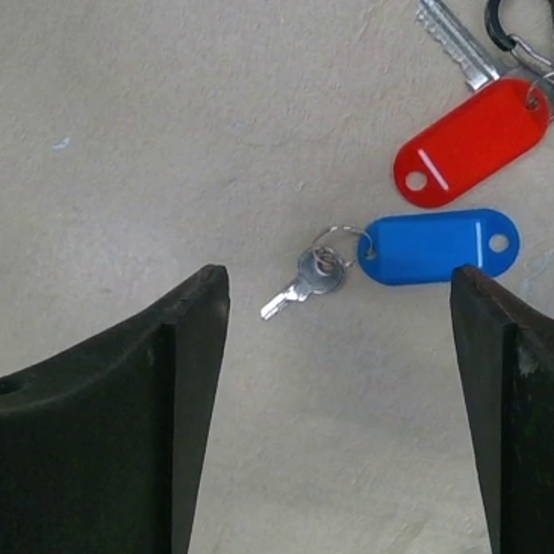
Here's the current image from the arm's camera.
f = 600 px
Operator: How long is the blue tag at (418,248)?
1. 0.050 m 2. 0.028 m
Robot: 1. 0.050 m
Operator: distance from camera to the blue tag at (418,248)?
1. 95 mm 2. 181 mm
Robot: 2. 181 mm
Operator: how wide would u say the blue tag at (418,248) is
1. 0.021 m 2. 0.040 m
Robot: 1. 0.021 m
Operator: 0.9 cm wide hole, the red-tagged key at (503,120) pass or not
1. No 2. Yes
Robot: 1. No
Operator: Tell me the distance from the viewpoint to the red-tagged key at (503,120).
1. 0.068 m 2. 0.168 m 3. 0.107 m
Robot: 2. 0.168 m
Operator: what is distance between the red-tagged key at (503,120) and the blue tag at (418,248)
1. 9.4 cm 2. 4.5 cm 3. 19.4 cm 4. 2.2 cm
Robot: 2. 4.5 cm
